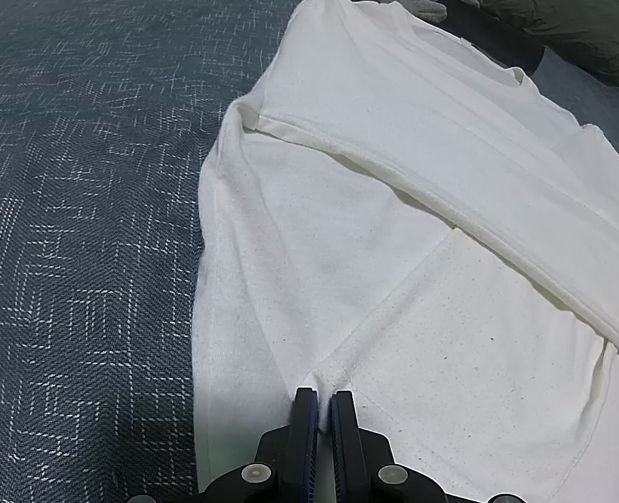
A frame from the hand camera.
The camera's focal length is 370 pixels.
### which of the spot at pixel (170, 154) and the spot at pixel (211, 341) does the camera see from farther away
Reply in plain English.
The spot at pixel (170, 154), I'd say.

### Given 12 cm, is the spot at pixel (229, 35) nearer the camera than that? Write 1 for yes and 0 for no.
0

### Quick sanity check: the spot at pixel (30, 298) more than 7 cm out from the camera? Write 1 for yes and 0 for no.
1

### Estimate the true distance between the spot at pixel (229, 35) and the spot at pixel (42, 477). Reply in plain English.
approx 26.7 cm

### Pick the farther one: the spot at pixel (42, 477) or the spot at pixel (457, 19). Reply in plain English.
The farther one is the spot at pixel (457, 19).

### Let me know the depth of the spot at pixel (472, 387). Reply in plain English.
Somewhere near 13.2 cm.

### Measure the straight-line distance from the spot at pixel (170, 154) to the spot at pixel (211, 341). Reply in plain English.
Approximately 8.3 cm.

